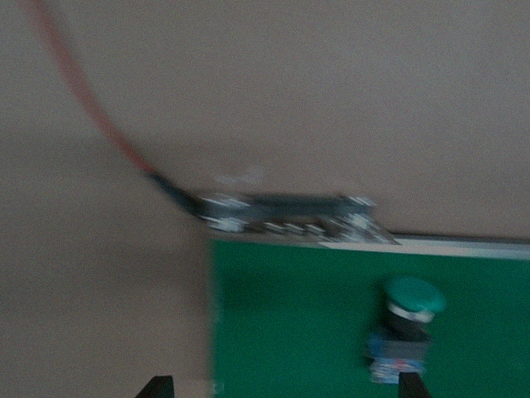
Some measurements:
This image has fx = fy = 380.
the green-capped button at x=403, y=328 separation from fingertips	144 millimeters
